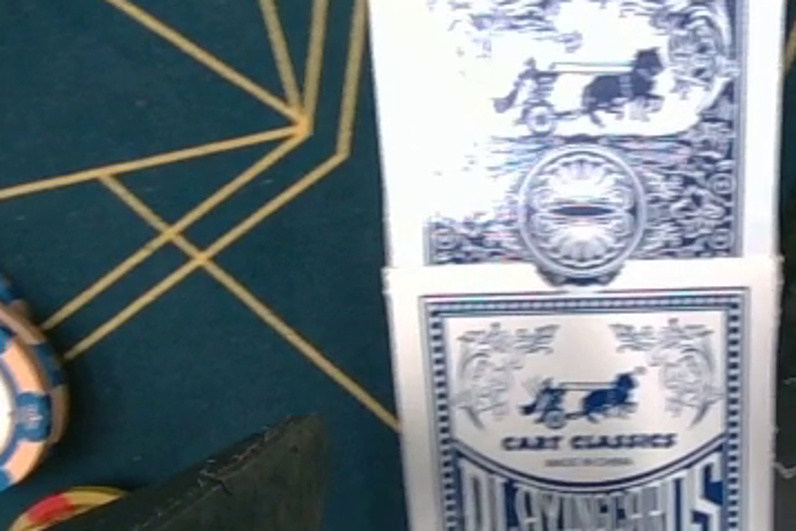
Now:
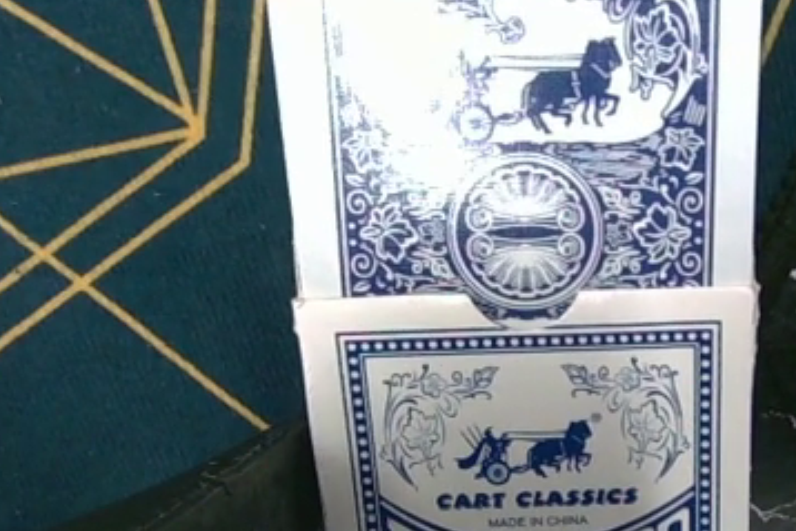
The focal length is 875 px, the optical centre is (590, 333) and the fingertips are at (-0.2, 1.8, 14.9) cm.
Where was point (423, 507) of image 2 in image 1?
[491, 448]
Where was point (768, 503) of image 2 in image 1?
[790, 461]
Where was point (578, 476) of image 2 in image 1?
[624, 422]
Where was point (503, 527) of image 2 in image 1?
[559, 467]
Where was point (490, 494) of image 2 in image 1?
[548, 437]
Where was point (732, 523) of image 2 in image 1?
[757, 467]
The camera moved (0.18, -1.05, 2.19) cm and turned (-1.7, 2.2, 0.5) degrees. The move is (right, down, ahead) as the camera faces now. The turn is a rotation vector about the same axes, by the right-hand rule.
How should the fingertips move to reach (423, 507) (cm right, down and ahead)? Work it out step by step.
Match in image 1: (491, 448)
Lens distortion: small
Without the rotation = (491, 448) rotated by (1.7, -2.2, -0.5) degrees = (458, 423)
Shift in y = 423 - 507 = -84 px
Pixels from centre = 423 - 333 = 90 px
Depth = (focal length * move down - pixels from centre * move ahead) / shift = (875 * (-1.05) - 90 * 2.19) / (-84) = (-918.75 - 197.1) / (-84) = -1115.85 / (-84) = 13.3 cm
Right of the camera = (x - centre x) * depth / focal length = (423 - 590) * 13.3 / 875 = -2.5 cm
Down from the camera = (y - centre y) * depth / focal length = (507 - 333) * 13.3 / 875 = 2.6 cm
From the fingertips = (right, down, depth) - fingertips = (-2.5, 2.6, 13.3) - (-0.2, 1.8, 14.9) = (-2.3, 0.8, -1.6) cm
Between the fingers? maybe
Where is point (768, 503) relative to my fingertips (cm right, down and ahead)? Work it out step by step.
Match in image 1: (790, 461)
Lens distortion: small
Without the rotation = (790, 461) rotated by (1.7, -2.2, -0.5) degrees = (755, 432)
Shift in y = 432 - 503 = -71 px
Pixels from centre = 432 - 333 = 99 px
Depth = (focal length * move down - pixels from centre * move ahead) / shift = (875 * (-1.05) - 99 * 2.19) / (-71) = (-918.75 - 216.81) / (-71) = -1135.56 / (-71) = 16.0 cm
Right of the camera = (x - centre x) * depth / focal length = (768 - 590) * 16.0 / 875 = 3.3 cm
Down from the camera = (y - centre y) * depth / focal length = (503 - 333) * 16.0 / 875 = 3.1 cm
From the fingertips = (right, down, depth) - fingertips = (3.3, 3.1, 16.0) - (-0.2, 1.8, 14.9) = (3.5, 1.3, 1.1) cm
Between the fingers? maybe
